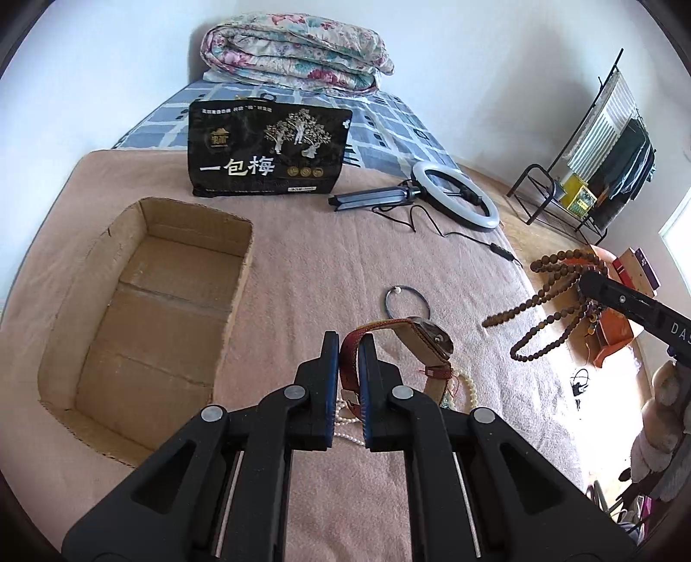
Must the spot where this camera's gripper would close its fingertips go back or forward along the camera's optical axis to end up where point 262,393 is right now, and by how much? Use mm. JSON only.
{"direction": "forward", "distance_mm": 96}

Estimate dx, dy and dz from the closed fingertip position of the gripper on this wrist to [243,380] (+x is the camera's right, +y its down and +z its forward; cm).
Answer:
(-9.9, 7.0, 9.8)

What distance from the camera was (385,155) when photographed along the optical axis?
0.641 m

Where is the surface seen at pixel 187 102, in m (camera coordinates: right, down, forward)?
(-0.490, -0.521, 0.587)

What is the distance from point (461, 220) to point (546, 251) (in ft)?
4.718

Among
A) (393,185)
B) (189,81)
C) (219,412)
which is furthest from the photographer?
(189,81)

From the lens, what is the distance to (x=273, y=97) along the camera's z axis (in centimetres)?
73.1

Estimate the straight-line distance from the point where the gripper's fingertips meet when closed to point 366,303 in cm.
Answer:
20.1

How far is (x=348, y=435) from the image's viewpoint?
22.5 cm

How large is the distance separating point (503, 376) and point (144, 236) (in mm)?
536

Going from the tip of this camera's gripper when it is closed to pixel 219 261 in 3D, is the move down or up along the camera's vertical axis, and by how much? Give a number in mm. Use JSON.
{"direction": "up", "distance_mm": 47}

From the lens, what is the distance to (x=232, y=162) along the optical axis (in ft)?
1.090

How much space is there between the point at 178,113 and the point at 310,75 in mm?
526

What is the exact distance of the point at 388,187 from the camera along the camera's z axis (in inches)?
18.46

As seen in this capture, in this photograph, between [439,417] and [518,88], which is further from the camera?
[518,88]

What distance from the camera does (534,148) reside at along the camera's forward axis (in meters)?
1.599

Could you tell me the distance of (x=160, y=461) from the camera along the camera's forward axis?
42 millimetres

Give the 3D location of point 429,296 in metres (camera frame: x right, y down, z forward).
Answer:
(0.120, 0.035, 0.371)

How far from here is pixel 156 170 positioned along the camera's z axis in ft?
1.148

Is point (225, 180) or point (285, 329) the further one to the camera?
point (225, 180)

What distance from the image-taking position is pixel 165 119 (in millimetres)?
495

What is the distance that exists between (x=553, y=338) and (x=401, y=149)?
0.643 metres

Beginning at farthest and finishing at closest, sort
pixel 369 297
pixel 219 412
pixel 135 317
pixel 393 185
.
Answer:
pixel 393 185, pixel 369 297, pixel 135 317, pixel 219 412

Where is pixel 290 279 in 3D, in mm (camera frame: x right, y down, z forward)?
(-68, 9, 317)

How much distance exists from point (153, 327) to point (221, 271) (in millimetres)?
105

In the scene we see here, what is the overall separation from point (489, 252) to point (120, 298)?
24.88 inches

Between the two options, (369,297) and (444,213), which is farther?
(444,213)
